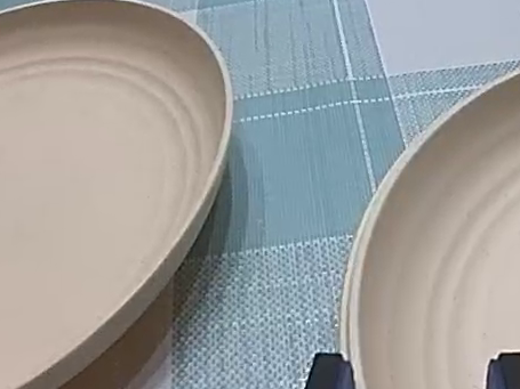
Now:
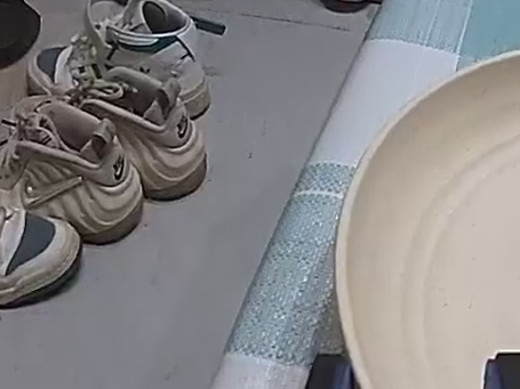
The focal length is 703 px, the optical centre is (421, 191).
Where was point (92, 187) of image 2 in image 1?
out of view
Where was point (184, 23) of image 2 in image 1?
out of view
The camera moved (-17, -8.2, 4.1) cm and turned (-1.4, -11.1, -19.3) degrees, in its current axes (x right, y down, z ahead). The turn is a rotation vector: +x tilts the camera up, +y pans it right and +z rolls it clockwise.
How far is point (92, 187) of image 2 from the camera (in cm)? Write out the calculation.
In image 1: out of view, so can't triangulate
Estimated depth ≈ 69.2 cm
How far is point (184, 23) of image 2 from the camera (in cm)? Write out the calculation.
In image 1: out of view, so can't triangulate
Estimated depth ≈ 82.1 cm
